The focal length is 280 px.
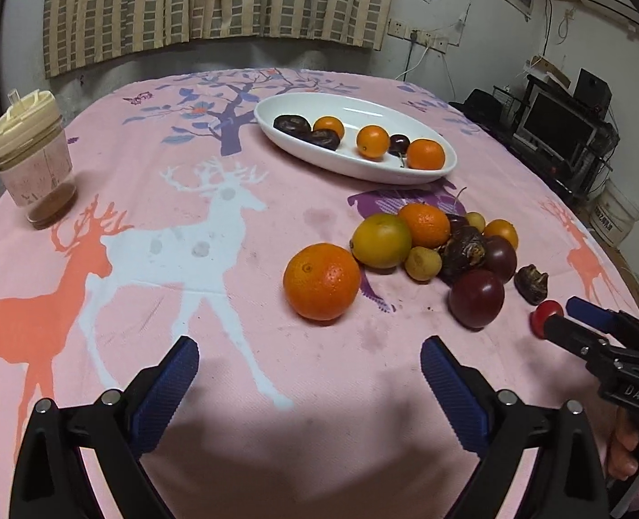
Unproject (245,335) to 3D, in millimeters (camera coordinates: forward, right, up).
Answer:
(144, -40, -41)

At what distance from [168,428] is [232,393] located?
1.52 inches

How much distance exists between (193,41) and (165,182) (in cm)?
102.4

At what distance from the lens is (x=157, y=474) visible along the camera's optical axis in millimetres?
82

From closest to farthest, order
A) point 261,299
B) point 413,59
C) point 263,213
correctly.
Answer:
point 261,299 < point 263,213 < point 413,59

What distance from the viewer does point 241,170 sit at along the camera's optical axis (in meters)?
0.251

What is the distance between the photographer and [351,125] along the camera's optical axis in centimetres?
37.4

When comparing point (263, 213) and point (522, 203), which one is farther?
point (522, 203)

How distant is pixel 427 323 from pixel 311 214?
0.398 feet

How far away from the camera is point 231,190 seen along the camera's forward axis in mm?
228

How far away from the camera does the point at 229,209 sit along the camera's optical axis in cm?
21.1

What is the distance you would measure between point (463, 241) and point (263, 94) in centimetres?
43.8

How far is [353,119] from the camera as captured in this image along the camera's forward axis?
0.382 meters

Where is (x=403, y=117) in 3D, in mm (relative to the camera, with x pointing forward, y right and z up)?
(383, 135, 223)

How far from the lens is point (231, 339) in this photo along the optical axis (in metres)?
0.141

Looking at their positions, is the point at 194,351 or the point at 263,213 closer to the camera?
the point at 194,351

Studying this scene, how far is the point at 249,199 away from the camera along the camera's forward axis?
22.4cm
